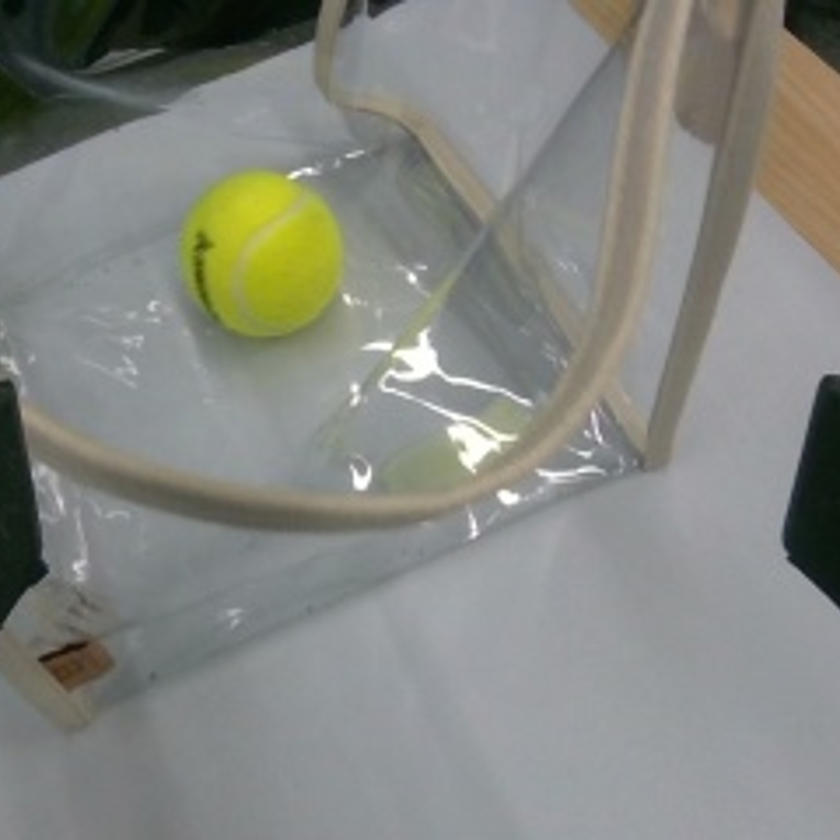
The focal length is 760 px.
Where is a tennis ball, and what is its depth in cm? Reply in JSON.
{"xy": [260, 236], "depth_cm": 30.1}
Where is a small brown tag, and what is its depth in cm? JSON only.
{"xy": [75, 663], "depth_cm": 25.0}
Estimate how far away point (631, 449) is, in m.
0.30
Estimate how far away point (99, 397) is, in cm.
34.1
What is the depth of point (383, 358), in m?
0.33
